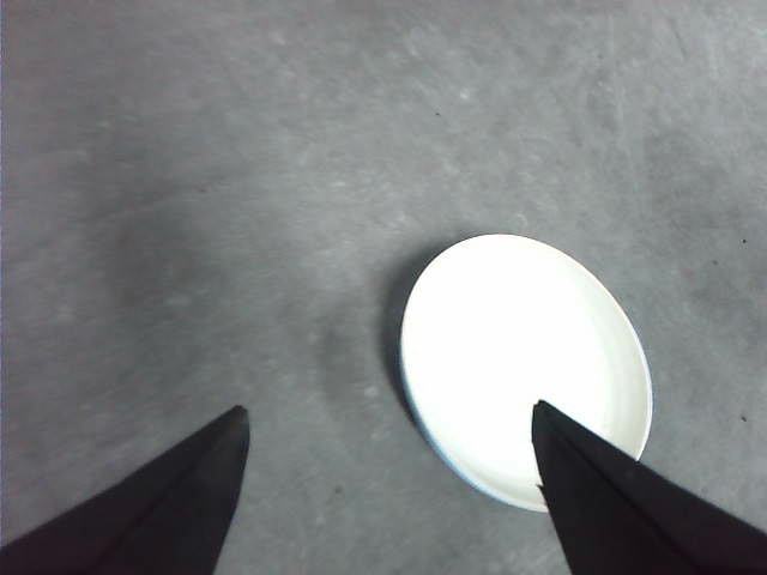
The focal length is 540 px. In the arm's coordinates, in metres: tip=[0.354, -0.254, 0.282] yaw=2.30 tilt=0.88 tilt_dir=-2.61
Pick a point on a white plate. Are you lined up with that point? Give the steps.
White plate: pixel (520, 361)
Spot straight below the gripper: (306, 527)
Offset right in the image ≈ 0.156 m
Offset up in the image ≈ 0.119 m
Image right, in the arm's axes = (cos(yaw), sin(yaw)) = (cos(2.30), sin(2.30)) = (-0.666, 0.746)
Image up, in the arm's axes = (-sin(yaw), cos(yaw)) = (-0.746, -0.666)
Move = offset right * image right + offset up * image up = 0.156 * (-0.666, 0.746) + 0.119 * (-0.746, -0.666) = (-0.193, 0.037) m
Goal = tip + move = (0.354, -0.254) + (-0.193, 0.037) = (0.161, -0.217) m
Distance to move = sqrt((-0.193)^2 + 0.037^2) = 0.197 m
Lined up (within 0.02 m)? 0.197 >= 0.02, so no
